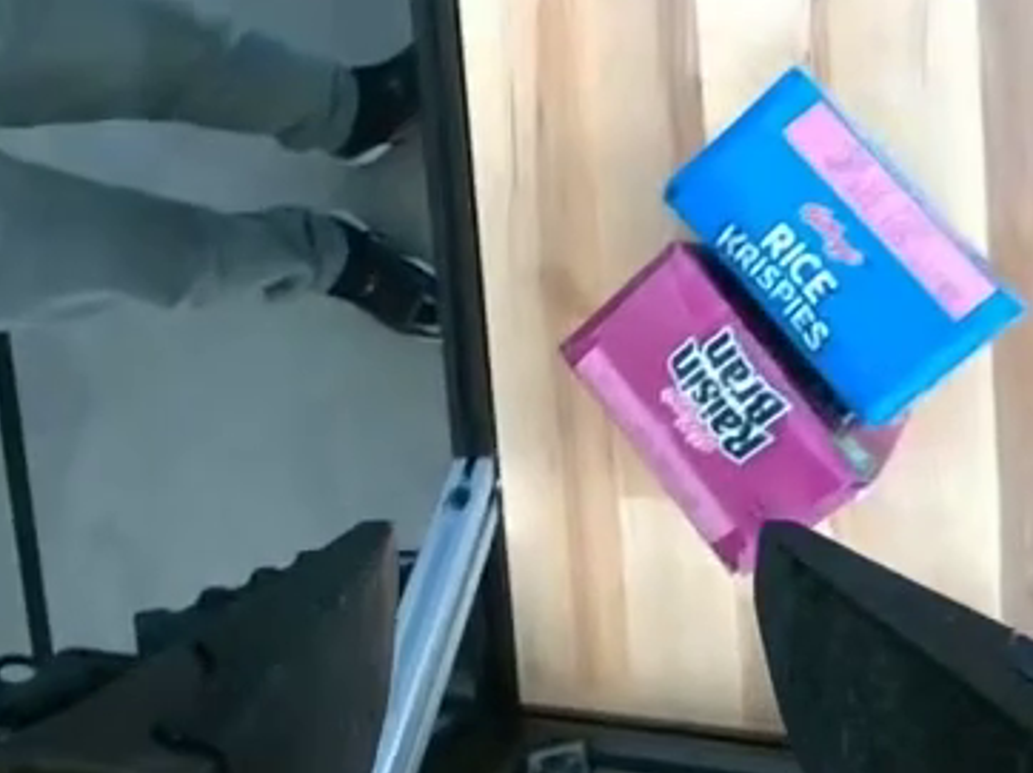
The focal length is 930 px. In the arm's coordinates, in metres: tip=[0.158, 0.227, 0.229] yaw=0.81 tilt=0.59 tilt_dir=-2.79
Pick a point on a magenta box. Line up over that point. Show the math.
Magenta box: pixel (711, 403)
Spot straight below the gripper: (797, 438)
Offset right in the picture: about -0.019 m
Offset up in the picture: about 0.007 m
Picture right, in the arm's axes = (cos(yaw), sin(yaw)) = (cos(0.81), sin(0.81)) = (0.689, 0.724)
Picture up, in the arm's axes = (-sin(yaw), cos(yaw)) = (-0.724, 0.689)
Move = offset right * picture right + offset up * picture up = -0.019 * (0.689, 0.724) + 0.007 * (-0.724, 0.689) = (-0.018, -0.009) m
New position = tip + move = (0.158, 0.227) + (-0.018, -0.009) = (0.140, 0.218) m
Length of the move = sqrt((-0.018)^2 + (-0.009)^2) = 0.02012 m
Lined up already (within 0.02 m)? 0.02012 >= 0.02, so no
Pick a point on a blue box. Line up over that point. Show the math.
Blue box: pixel (846, 243)
Spot straight below the gripper: (797, 438)
Offset right in the picture: about 0.009 m
Offset up in the picture: about 0.043 m
Picture right, in the arm's axes = (cos(yaw), sin(yaw)) = (cos(0.81), sin(0.81)) = (0.689, 0.724)
Picture up, in the arm's axes = (-sin(yaw), cos(yaw)) = (-0.724, 0.689)
Move = offset right * picture right + offset up * picture up = 0.009 * (0.689, 0.724) + 0.043 * (-0.724, 0.689) = (-0.025, 0.036) m
New position = tip + move = (0.158, 0.227) + (-0.025, 0.036) = (0.133, 0.263) m
Length of the move = sqrt((-0.025)^2 + 0.036^2) = 0.044 m
Lined up already (within 0.02 m)? 0.044 >= 0.02, so no
